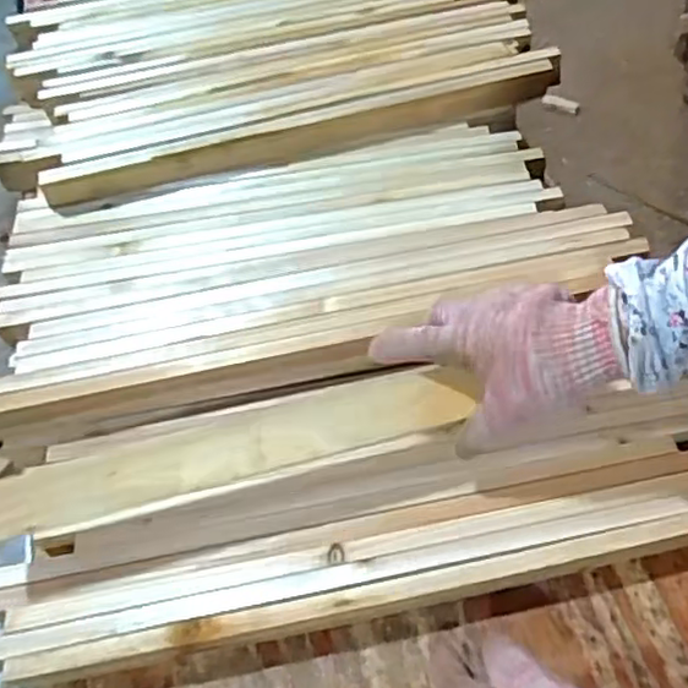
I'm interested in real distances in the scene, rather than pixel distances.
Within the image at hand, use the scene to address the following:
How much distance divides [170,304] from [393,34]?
1.297 ft

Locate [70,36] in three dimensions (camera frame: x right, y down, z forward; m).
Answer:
(-0.292, -0.336, 0.867)

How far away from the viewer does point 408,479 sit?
1.848ft

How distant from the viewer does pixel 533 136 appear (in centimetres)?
175.5

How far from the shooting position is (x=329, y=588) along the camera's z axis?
0.53 meters

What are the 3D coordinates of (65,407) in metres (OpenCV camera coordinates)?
(-0.199, 0.044, 0.600)

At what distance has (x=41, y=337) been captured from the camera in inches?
24.66

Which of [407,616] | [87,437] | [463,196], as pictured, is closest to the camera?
[407,616]

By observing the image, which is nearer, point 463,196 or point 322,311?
point 322,311

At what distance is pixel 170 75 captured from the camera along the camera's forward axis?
81.0 centimetres

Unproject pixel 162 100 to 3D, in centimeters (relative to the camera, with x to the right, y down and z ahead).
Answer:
(-17.9, -24.5, 79.0)

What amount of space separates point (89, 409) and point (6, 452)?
8.4 cm

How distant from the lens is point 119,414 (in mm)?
617

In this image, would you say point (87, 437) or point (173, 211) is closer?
point (87, 437)

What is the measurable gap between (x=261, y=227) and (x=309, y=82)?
0.17 metres

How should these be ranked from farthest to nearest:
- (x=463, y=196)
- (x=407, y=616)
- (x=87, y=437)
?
(x=463, y=196)
(x=87, y=437)
(x=407, y=616)

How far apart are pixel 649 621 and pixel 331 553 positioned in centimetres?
22.7

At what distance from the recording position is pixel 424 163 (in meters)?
0.75

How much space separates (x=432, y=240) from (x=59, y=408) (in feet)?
1.02

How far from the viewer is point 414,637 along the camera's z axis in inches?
21.28

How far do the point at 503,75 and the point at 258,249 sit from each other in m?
0.30

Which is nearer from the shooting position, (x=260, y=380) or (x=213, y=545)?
(x=213, y=545)

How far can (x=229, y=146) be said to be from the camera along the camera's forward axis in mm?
744
